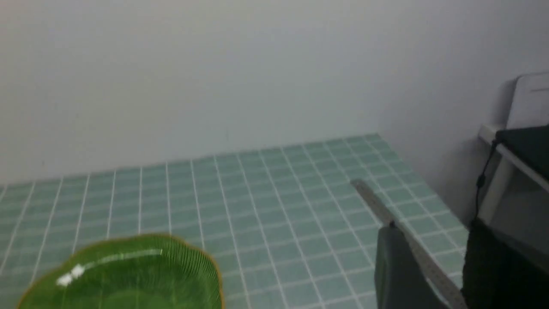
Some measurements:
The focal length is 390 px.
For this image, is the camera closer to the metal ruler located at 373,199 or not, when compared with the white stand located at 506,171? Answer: Yes.
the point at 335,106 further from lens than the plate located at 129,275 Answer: Yes.
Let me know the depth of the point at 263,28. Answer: Approx. 0.635 m.
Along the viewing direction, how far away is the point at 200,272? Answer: Approx. 0.520 m.
